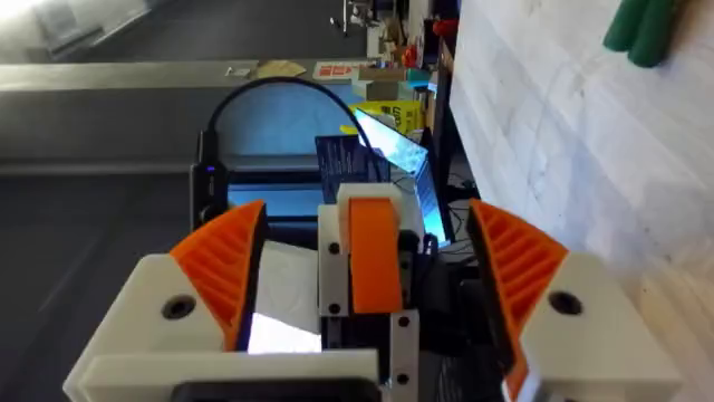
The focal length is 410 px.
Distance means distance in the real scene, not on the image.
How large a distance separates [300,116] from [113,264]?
3.788 ft

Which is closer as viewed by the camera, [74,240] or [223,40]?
[74,240]

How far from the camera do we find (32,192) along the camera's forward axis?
2.264 meters

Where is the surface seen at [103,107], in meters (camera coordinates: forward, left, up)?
(2.060, 1.310, 0.441)

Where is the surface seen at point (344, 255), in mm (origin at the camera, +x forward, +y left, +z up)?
(243, 10, -36)

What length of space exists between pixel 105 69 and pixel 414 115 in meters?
1.753

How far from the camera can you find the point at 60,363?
5.509 ft

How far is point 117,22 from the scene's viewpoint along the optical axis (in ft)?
11.798

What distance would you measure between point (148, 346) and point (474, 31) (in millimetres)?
596

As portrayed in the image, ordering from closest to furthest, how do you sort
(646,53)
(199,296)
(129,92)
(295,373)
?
(295,373)
(199,296)
(646,53)
(129,92)

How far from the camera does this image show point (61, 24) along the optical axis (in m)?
3.124

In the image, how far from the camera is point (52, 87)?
204.0cm

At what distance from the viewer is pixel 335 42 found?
304.8 centimetres

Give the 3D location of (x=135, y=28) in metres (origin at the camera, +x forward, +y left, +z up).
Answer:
(3.464, 1.928, 1.419)

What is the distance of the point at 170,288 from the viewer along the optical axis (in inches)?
4.64

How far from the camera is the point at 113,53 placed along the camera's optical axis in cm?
317.1

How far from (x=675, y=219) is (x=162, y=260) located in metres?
0.241

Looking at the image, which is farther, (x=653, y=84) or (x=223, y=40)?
(x=223, y=40)

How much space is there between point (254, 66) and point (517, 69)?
190.4 cm

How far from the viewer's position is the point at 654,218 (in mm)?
227

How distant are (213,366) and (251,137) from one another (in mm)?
2019

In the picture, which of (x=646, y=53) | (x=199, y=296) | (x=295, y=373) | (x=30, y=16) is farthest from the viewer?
(x=30, y=16)

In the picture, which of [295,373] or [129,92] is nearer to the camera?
[295,373]
